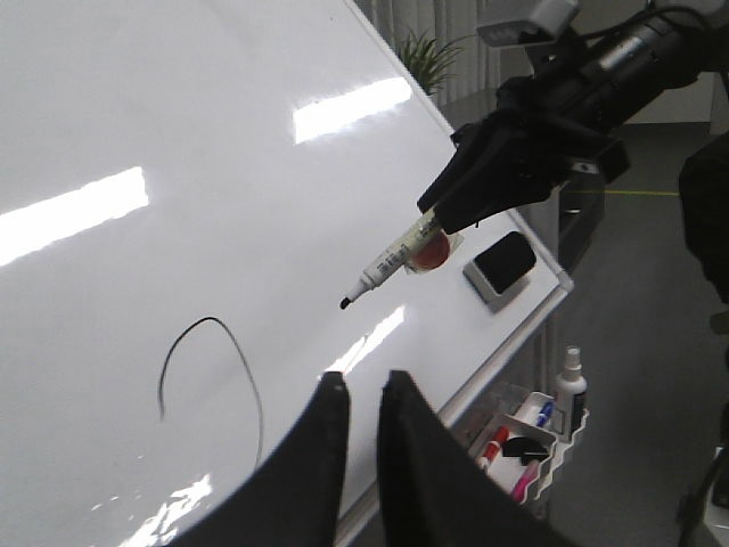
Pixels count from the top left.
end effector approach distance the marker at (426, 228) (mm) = 242
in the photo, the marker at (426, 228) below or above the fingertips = above
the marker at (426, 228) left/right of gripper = right
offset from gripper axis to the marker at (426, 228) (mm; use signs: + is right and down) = 43, 40
